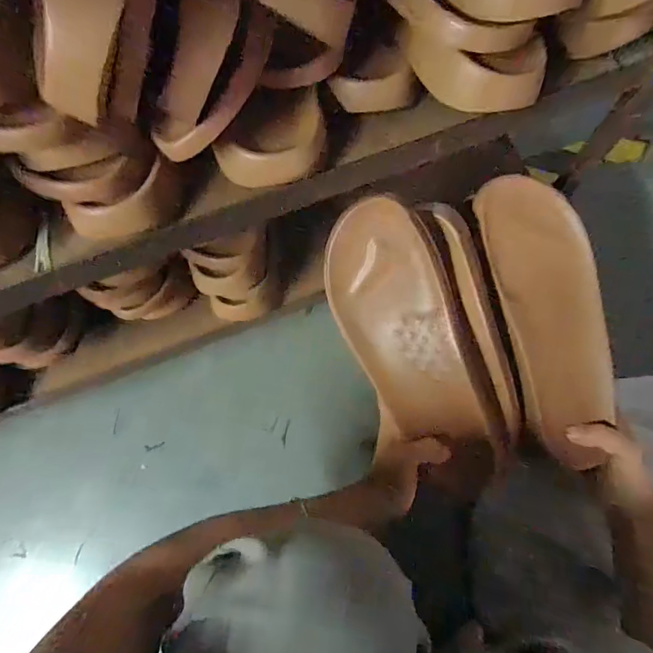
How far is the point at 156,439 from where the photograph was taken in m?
0.627

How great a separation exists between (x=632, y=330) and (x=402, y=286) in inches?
30.90

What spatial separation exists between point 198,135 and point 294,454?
472mm

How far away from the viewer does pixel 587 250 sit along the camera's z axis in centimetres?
43.0

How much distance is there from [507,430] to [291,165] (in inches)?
12.15

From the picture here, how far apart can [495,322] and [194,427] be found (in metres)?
0.421

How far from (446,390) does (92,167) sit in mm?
322

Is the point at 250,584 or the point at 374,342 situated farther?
the point at 374,342

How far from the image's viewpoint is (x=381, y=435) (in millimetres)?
463

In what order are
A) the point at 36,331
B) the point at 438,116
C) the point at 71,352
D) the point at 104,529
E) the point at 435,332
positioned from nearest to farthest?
1. the point at 438,116
2. the point at 435,332
3. the point at 36,331
4. the point at 71,352
5. the point at 104,529

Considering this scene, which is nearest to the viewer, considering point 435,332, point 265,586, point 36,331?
point 265,586

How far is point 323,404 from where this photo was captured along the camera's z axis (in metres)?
0.643

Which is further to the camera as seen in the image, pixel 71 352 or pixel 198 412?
pixel 198 412

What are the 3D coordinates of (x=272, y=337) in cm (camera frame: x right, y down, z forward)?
(-7.6, 1.5, 62.3)

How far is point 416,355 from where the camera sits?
1.333ft

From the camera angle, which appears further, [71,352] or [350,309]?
[71,352]

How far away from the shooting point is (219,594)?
261 millimetres

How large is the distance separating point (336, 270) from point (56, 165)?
8.92 inches

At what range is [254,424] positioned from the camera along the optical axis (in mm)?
628

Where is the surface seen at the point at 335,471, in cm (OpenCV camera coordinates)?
(1.3, 20.7, 64.1)

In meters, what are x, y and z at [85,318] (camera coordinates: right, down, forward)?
(-0.277, -0.009, 0.514)

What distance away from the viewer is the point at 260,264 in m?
0.490

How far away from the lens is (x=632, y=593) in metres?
0.419
